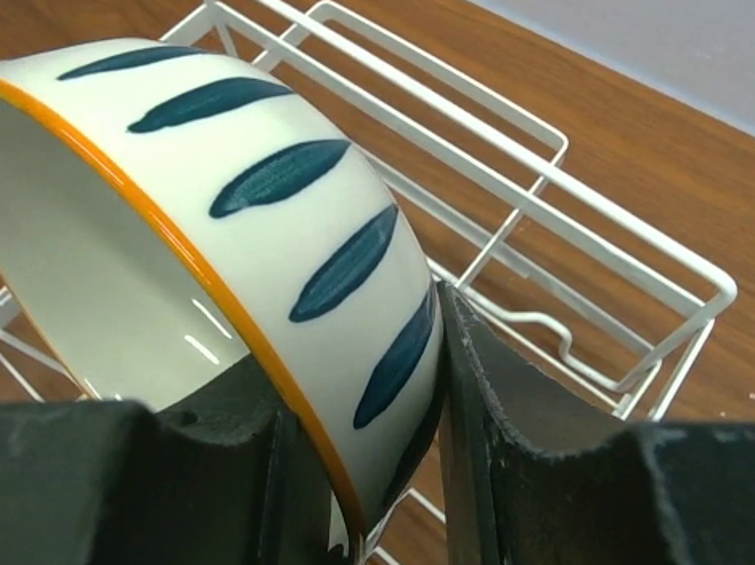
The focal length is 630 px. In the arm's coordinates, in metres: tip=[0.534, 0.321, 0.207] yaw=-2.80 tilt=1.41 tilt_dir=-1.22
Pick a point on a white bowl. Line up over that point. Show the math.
White bowl: at (175, 217)
Where the gripper would land: (387, 299)
Offset right in the image: about -0.020 m
Offset up in the image: about -0.021 m, ignoring height (the point only appears above the landing spot because of the viewpoint)
Image right, in the arm's axes = (cos(yaw), sin(yaw)) = (cos(-2.80), sin(-2.80)) = (-0.942, -0.335)
Image up, in the arm's axes = (-sin(yaw), cos(yaw)) = (0.335, -0.942)
Move = offset right * image right + offset up * image up = -0.020 * (-0.942, -0.335) + (-0.021) * (0.335, -0.942) = (0.012, 0.026) m
Target = tip + move = (0.534, 0.321) + (0.012, 0.026) = (0.546, 0.347) m
Length of the move = sqrt(0.012^2 + 0.026^2) = 0.029 m
Lined up already (within 0.02 m)? 0.029 >= 0.02, so no
